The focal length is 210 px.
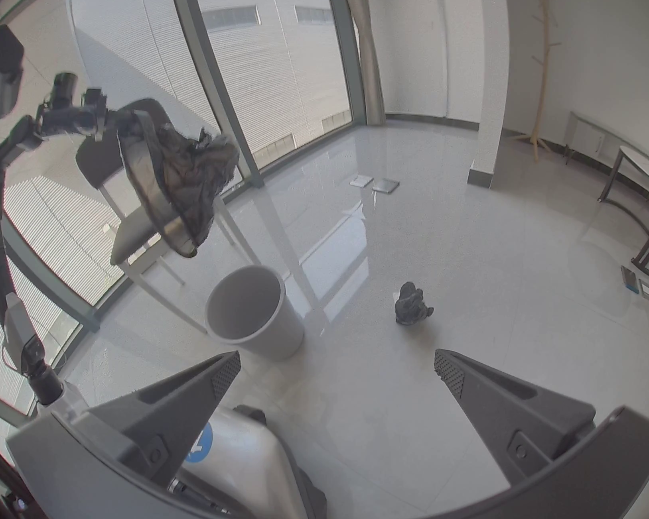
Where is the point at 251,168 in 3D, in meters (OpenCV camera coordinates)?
(-0.505, -0.619, 1.301)

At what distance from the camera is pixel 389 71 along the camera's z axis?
5.310 feet

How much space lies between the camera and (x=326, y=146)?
5.737ft

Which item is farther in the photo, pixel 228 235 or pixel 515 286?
pixel 228 235

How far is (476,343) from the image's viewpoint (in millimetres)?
491

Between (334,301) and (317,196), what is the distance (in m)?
0.704

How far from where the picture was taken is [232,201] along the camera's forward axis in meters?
1.407

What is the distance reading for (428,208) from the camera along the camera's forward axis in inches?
36.00

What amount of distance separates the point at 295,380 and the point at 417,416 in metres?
0.349

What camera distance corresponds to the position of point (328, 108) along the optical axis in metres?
1.748

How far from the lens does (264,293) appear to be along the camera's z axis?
2.040ft

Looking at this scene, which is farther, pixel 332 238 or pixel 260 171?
pixel 260 171

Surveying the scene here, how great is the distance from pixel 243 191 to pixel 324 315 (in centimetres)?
117.5

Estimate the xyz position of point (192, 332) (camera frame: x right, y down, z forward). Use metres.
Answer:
(-0.544, 0.299, 0.741)

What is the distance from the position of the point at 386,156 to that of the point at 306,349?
1.378 m

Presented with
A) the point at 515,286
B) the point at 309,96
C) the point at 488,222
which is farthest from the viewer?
the point at 309,96

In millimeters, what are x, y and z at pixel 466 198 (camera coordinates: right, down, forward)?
(731, -314, 902)

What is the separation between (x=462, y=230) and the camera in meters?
0.775

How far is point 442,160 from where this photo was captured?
1.211 m

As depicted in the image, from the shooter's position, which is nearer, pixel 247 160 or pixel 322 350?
pixel 322 350

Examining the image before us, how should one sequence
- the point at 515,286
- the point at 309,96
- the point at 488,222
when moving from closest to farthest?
the point at 515,286, the point at 488,222, the point at 309,96

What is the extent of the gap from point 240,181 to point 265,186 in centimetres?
19.7

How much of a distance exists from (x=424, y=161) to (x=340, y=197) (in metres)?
0.686
